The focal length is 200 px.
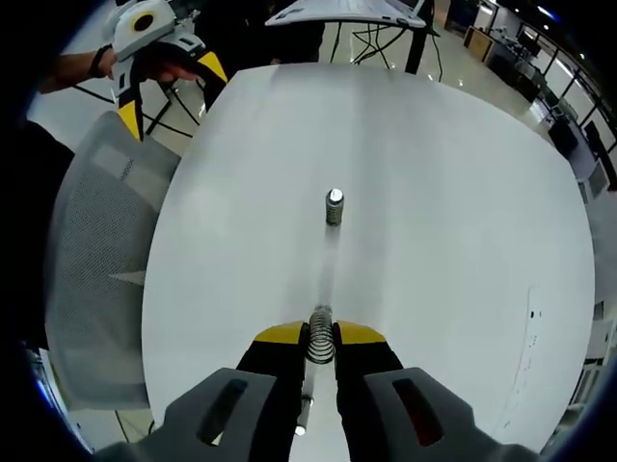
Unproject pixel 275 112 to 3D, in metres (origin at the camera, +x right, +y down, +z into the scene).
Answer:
(-0.066, -0.196, 0.277)

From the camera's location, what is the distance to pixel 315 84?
0.977ft

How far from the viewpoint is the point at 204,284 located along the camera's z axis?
20.4 centimetres

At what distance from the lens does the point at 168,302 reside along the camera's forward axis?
0.198 metres

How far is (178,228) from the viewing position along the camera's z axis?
22.6cm

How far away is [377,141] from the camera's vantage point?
0.250 meters

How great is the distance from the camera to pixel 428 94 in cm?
28.9

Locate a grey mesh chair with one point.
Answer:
(97, 269)

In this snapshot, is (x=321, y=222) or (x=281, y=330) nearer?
(x=281, y=330)

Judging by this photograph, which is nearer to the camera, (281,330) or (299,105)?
(281,330)

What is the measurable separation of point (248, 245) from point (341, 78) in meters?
0.346

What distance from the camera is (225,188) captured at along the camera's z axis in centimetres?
23.8

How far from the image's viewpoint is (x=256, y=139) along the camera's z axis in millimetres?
260

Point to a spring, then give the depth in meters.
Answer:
(320, 345), 0.097 meters

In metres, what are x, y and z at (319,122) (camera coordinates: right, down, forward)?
(0.004, -0.163, 0.264)

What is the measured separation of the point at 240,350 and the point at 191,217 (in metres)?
0.175

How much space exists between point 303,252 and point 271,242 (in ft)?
0.120

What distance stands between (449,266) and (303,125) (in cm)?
26.7
